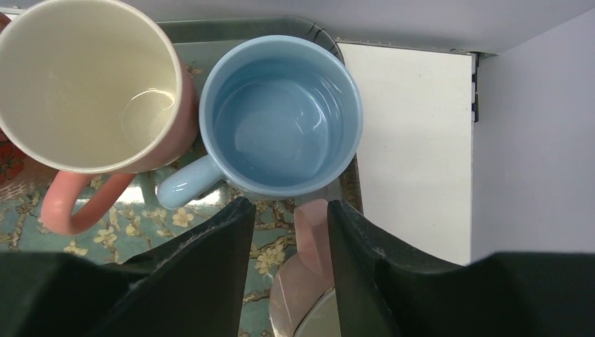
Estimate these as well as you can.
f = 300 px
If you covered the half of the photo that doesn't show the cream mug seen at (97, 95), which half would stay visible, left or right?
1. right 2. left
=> 2
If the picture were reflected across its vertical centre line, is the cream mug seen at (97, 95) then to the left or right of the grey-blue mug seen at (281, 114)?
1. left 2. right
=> 2
